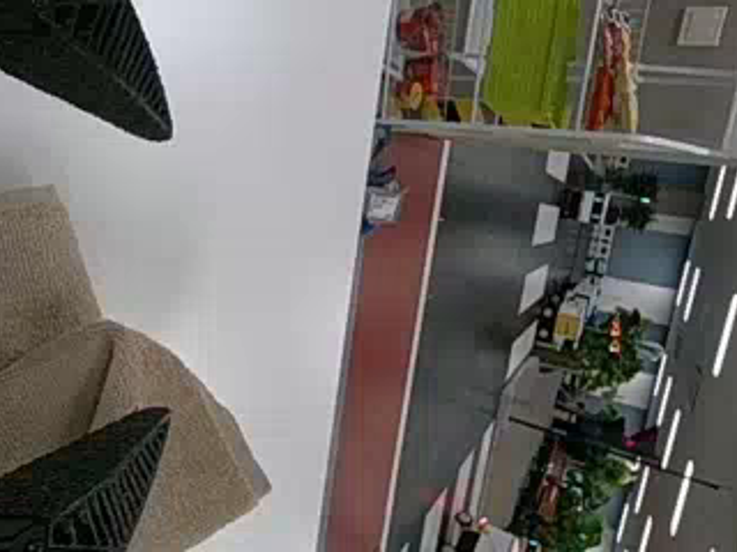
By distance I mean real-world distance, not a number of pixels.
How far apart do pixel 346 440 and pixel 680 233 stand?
40.144ft

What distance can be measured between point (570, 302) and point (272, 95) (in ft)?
29.19

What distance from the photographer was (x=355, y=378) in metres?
2.87

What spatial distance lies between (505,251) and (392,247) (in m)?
2.59

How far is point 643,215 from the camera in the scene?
40.878 ft

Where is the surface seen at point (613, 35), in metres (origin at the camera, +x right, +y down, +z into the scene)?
(0.601, -0.590, 1.203)

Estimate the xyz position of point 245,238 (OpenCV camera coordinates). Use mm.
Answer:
(-104, -32, 421)

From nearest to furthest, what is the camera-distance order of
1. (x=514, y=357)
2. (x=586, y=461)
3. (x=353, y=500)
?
1. (x=353, y=500)
2. (x=514, y=357)
3. (x=586, y=461)

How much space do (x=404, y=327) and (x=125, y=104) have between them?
2.98 m

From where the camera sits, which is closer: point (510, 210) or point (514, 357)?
point (510, 210)

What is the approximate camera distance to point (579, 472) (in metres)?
10.67

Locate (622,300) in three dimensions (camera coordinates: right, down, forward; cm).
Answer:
(651.3, 61.9, 1264.9)

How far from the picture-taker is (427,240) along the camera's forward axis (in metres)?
3.07

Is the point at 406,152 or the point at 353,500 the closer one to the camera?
the point at 406,152

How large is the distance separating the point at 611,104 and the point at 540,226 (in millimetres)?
5510

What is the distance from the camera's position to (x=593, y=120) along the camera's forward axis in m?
1.24

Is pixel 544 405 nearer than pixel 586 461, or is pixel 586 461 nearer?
pixel 544 405

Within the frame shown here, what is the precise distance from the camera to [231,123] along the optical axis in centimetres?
38.0

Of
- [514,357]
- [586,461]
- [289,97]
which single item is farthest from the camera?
[586,461]

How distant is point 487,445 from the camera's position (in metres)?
6.17

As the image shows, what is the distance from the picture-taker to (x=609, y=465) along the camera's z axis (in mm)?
10583

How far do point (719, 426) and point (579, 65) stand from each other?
22.998ft

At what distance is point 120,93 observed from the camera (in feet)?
0.52
